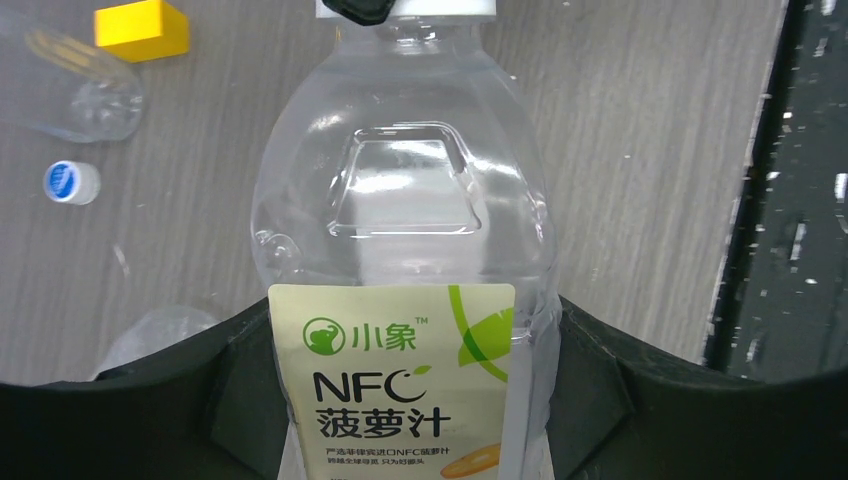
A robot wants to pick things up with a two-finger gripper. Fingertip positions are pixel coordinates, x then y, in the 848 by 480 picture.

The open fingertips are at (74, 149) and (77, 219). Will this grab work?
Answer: Yes

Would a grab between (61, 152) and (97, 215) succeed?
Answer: Yes

